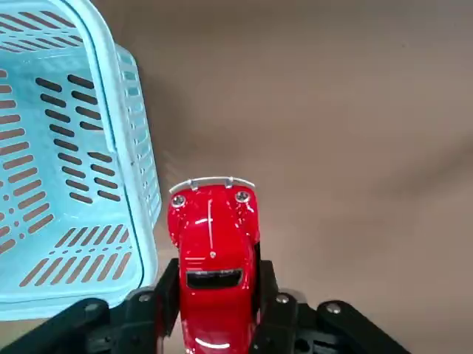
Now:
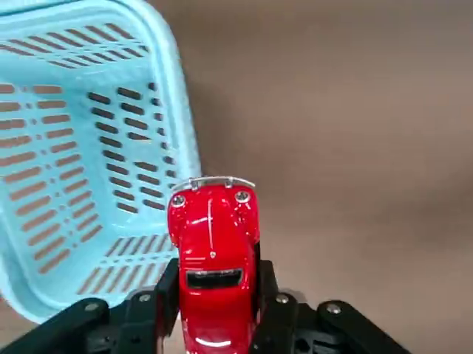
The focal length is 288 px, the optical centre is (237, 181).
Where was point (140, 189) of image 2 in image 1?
[94, 179]
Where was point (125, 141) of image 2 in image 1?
[77, 131]
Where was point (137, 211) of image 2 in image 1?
[90, 201]
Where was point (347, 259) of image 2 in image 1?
[297, 251]
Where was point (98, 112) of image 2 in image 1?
[48, 99]
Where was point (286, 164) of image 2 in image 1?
[240, 159]
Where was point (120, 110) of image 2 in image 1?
[72, 99]
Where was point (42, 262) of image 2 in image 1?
out of view
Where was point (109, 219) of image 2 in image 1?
[61, 209]
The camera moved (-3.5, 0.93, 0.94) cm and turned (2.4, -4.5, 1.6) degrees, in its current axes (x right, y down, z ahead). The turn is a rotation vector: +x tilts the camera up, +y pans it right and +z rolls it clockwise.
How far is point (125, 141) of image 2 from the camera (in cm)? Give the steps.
In image 1: (77, 131)
Lens distortion: small
With the camera's turn undone = (77, 131) rotated by (-2.4, 4.5, -1.6) degrees = (105, 149)
Disparity in x = 105 − 125 = -20 px
Pixels from centre = 105 − 237 = -132 px
Depth = (focal length × move right − pixels from centre × move ahead) ÷ disparity = (288 × (-3.5) − (-132) × 0.94) ÷ (-20) = (-1008 − (-124.08)) ÷ (-20) = -883.92 ÷ (-20) = 44.2 cm
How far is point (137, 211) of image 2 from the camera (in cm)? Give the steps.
In image 1: (90, 201)
Lens distortion: small
With the camera's turn undone = (90, 201) rotated by (-2.4, 4.5, -1.6) degrees = (118, 216)
Disparity in x = 118 − 137 = -19 px
Pixels from centre = 118 − 237 = -119 px
Depth = (focal length × move right − pixels from centre × move ahead) ÷ disparity = (288 × (-3.5) − (-119) × 0.94) ÷ (-19) = (-1008 − (-111.86)) ÷ (-19) = -896.14 ÷ (-19) = 47.2 cm
